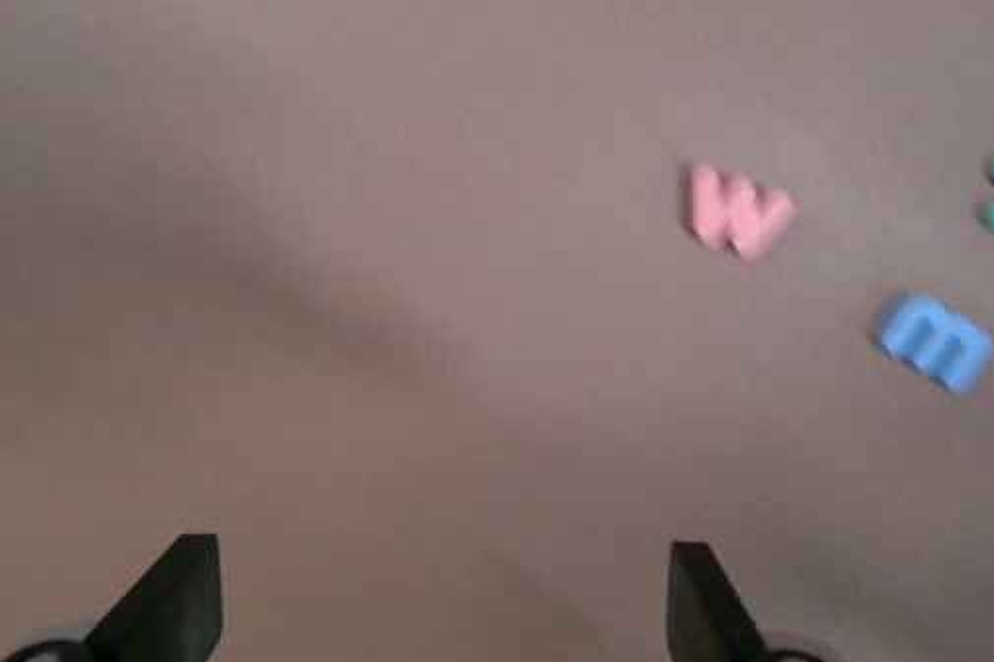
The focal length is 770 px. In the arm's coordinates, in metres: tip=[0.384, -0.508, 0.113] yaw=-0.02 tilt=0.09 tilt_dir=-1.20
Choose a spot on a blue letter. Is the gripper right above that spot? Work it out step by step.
Blue letter: at (941, 341)
Spot straight below the gripper: (455, 401)
Offset right in the image ≈ 0.179 m
Offset up in the image ≈ 0.021 m
Image right, in the arm's axes = (cos(yaw), sin(yaw)) = (cos(-0.02), sin(-0.02)) = (1.000, -0.020)
Image up, in the arm's axes = (-sin(yaw), cos(yaw)) = (0.020, 1.000)
Move = offset right × image right + offset up × image up = 0.179 × (1.000, -0.020) + 0.021 × (0.020, 1.000) = (0.179, 0.017) m
New position = tip + move = (0.384, -0.508) + (0.179, 0.017) = (0.563, -0.491) m
Distance to move = √(0.179² + 0.017²) = 0.180 m
Lined up (within 0.02 m)? 0.180 ≥ 0.02, so no
